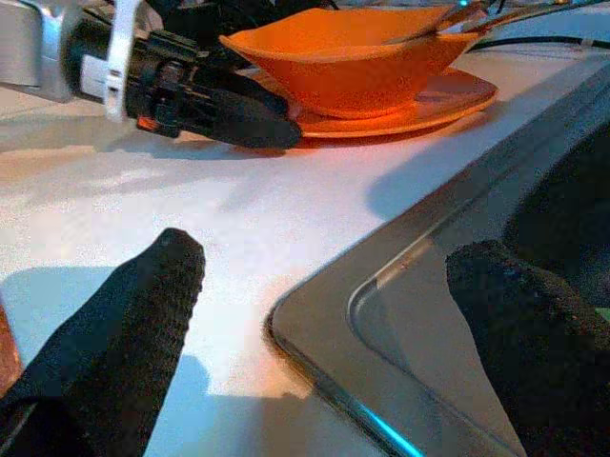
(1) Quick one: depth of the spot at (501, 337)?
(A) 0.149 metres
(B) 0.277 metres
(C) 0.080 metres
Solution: (C)
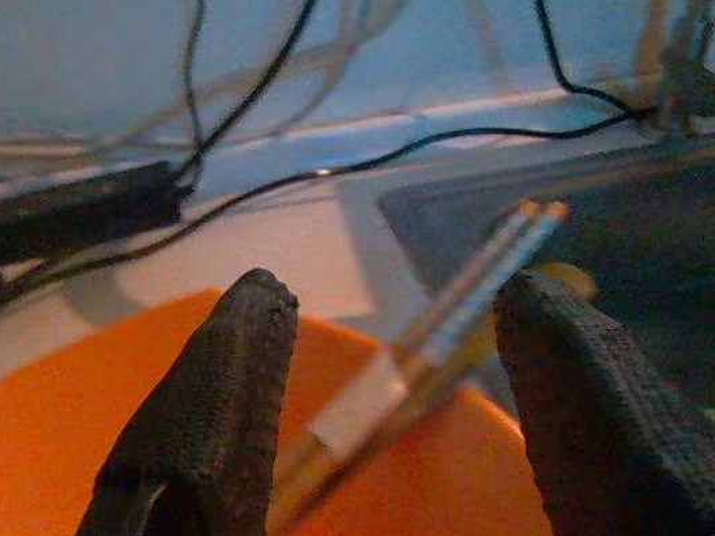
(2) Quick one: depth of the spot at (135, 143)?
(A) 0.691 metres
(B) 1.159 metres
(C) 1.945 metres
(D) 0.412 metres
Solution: (D)
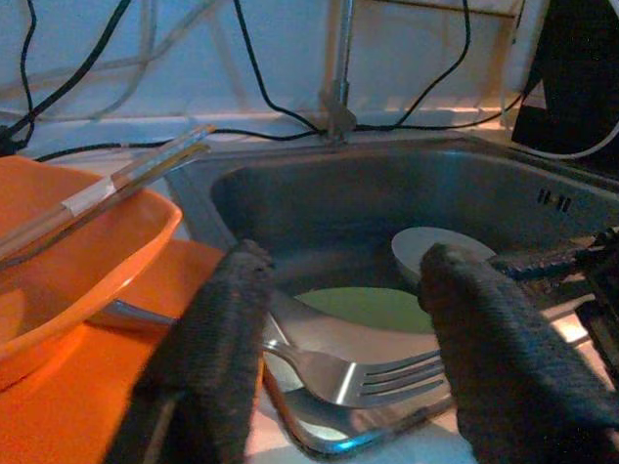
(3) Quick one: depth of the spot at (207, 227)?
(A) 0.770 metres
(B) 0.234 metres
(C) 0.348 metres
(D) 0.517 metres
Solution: (C)
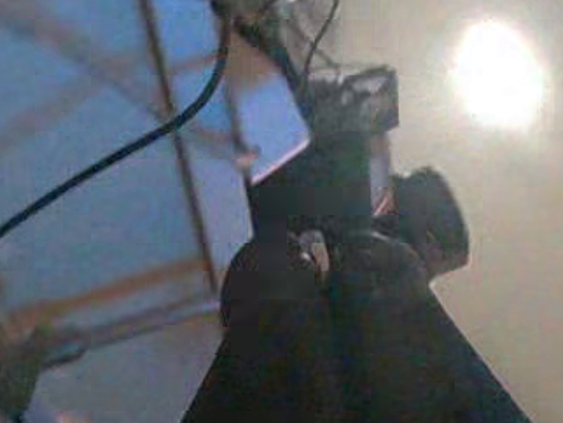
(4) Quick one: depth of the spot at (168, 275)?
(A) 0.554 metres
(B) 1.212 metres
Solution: (A)
